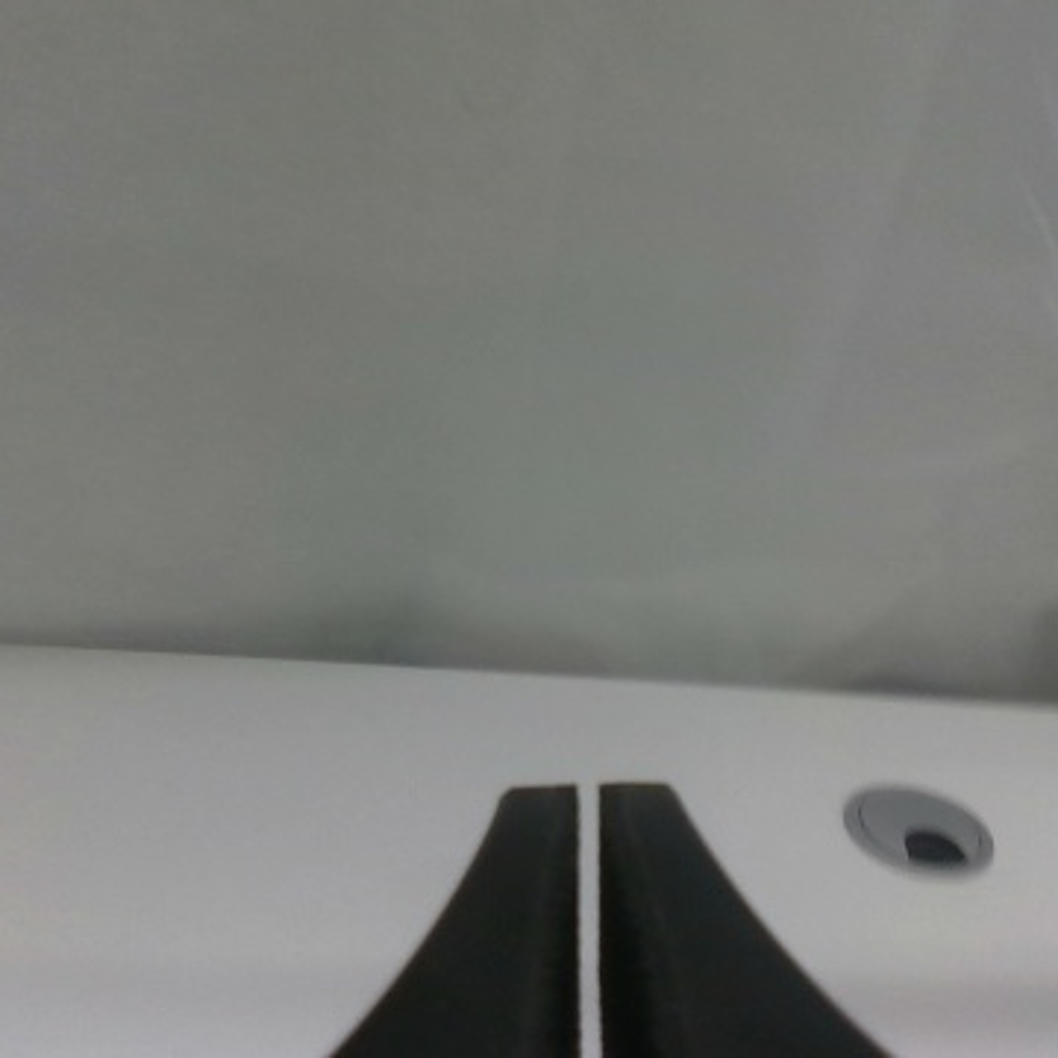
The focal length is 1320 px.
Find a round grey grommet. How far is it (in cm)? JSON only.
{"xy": [915, 827], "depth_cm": 52.2}
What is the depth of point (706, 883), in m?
0.10
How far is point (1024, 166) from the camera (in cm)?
56.2
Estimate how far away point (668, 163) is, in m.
0.54
